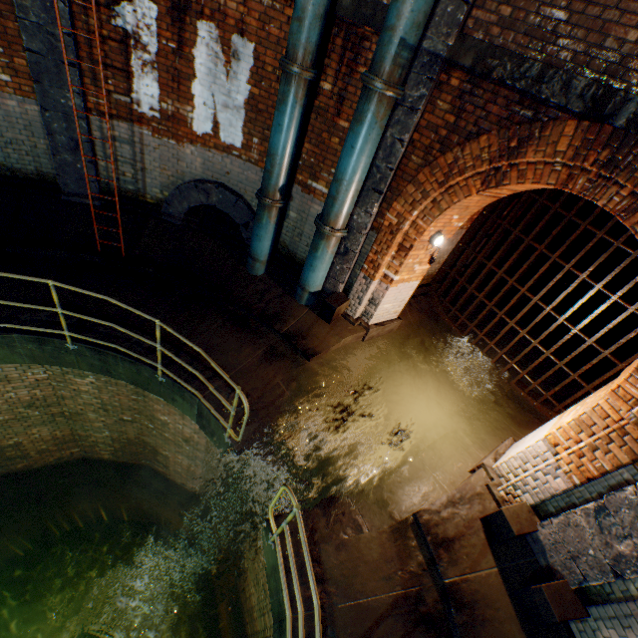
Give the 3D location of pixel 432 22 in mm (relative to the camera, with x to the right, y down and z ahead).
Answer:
(1395, -3655, 3932)

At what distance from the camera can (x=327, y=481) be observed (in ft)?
15.8

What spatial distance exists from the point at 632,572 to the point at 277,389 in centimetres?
467

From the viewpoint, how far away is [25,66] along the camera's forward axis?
5148 millimetres

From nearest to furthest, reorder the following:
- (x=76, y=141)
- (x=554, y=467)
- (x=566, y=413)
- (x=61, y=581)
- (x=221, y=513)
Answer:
(x=554, y=467)
(x=566, y=413)
(x=76, y=141)
(x=221, y=513)
(x=61, y=581)

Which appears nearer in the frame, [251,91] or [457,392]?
[251,91]

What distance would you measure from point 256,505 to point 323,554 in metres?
2.01

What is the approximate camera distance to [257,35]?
4906 millimetres

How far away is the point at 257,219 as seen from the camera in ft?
20.2

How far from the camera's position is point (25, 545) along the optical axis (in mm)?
10109

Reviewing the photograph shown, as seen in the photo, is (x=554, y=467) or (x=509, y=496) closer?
(x=554, y=467)

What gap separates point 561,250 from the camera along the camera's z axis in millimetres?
6105

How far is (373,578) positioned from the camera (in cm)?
387

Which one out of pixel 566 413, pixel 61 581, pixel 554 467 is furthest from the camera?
pixel 61 581

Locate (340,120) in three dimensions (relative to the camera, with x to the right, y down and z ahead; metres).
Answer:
(0.35, -3.23, 5.18)

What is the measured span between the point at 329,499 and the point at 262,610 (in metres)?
2.99

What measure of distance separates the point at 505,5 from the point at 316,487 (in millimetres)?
6567

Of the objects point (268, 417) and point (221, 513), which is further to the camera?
point (221, 513)

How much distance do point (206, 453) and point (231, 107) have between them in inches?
259

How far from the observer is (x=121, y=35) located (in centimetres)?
505

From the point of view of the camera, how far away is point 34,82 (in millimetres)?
5188

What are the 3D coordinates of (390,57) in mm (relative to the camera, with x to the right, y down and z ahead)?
(890, -3267, 3982)

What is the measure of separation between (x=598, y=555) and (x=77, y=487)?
1177 cm
